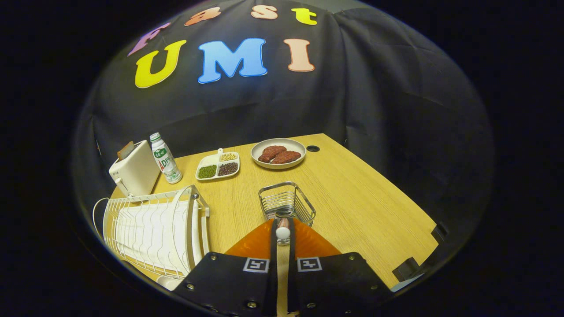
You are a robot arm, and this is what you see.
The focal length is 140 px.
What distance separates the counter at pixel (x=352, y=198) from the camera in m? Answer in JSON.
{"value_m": 0.325}
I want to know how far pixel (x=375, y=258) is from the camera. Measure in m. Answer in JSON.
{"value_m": 0.166}
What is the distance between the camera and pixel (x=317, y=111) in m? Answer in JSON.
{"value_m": 0.813}
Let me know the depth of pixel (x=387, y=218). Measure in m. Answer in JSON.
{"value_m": 0.249}
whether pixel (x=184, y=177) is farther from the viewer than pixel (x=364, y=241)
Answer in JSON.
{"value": true}
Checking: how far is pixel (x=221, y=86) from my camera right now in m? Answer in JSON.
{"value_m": 0.539}
